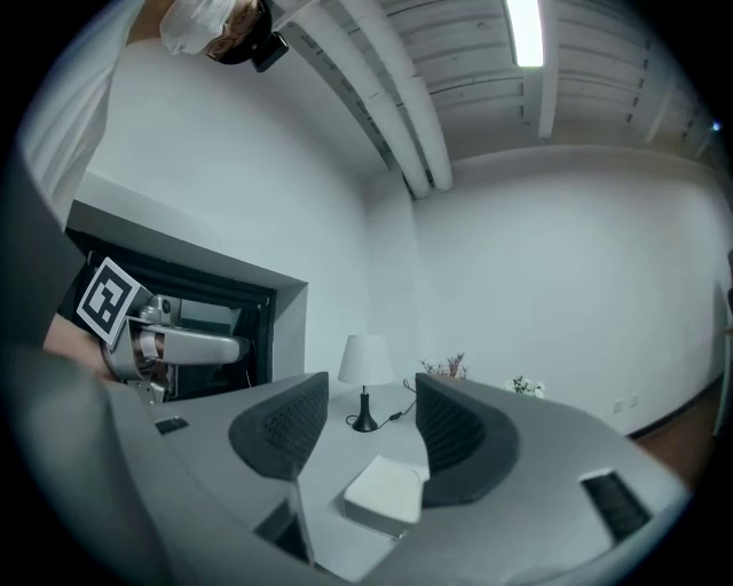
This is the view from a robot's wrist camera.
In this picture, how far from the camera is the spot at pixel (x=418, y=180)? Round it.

128 centimetres

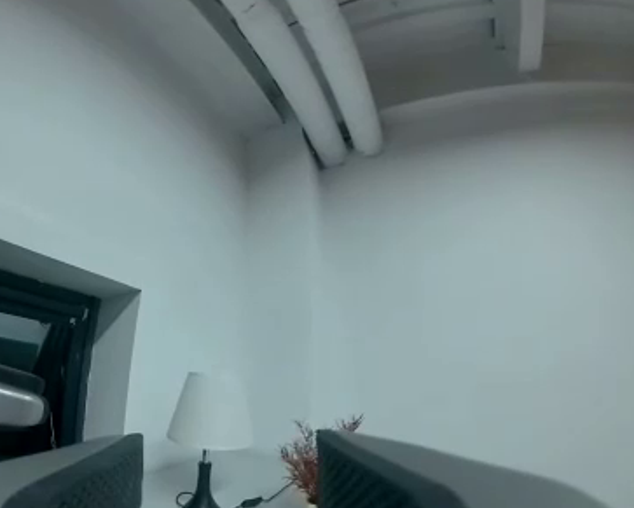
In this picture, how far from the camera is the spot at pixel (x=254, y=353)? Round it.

112 centimetres

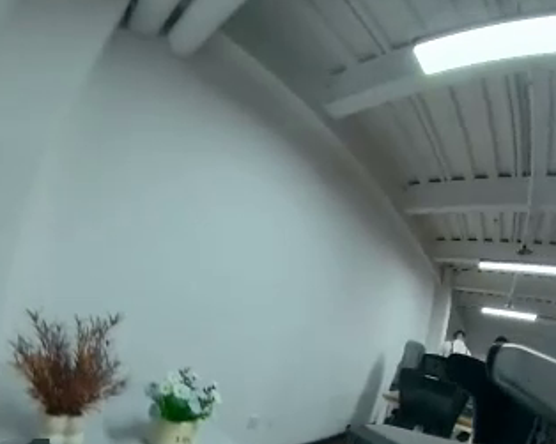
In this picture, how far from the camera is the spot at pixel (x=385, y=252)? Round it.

284 centimetres

